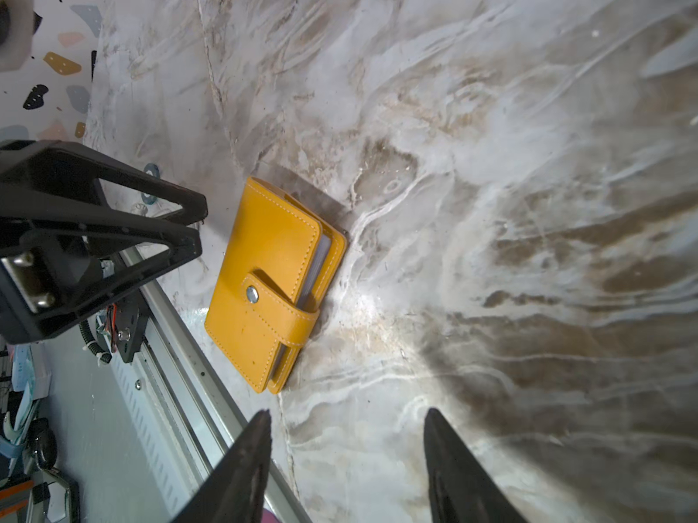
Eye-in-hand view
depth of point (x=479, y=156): 5in
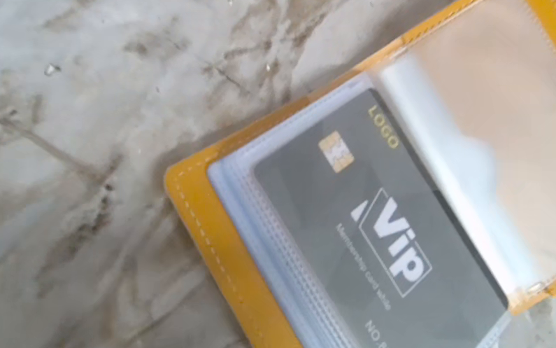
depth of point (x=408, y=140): 6in
